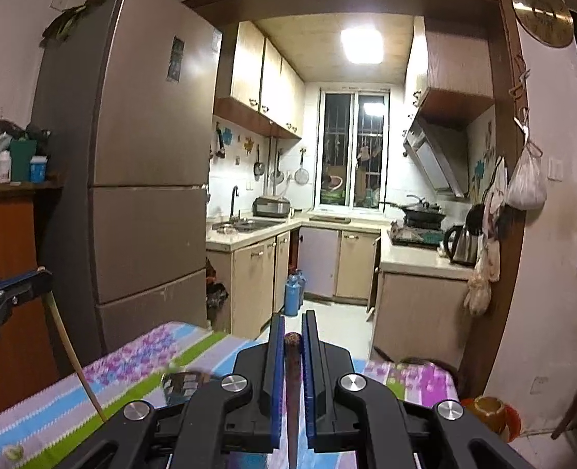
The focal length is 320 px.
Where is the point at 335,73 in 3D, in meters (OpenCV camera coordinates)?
(0.482, -1.662, 2.958)

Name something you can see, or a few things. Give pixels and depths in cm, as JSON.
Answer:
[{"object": "tablecloth", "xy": [111, 392], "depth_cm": 49.3}]

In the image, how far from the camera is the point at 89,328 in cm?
84.9

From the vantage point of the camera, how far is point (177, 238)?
44.33 inches

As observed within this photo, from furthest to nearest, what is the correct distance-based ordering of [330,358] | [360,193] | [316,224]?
[360,193]
[316,224]
[330,358]

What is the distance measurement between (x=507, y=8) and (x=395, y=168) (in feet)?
7.695

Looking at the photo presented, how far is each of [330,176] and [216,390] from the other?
11.577 ft

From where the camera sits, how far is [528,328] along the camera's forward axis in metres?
1.044

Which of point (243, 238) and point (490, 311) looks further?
point (243, 238)

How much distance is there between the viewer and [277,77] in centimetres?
245.2

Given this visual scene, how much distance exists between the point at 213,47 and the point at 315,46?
1555 mm

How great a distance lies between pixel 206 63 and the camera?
3.663 ft

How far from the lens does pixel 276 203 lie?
10.367 ft

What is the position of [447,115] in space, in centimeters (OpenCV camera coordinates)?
(100.2, -75.2, 173.8)

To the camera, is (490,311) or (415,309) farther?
(415,309)

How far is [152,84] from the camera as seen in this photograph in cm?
88.0

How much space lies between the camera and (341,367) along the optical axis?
0.291 feet

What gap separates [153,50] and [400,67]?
2.472m
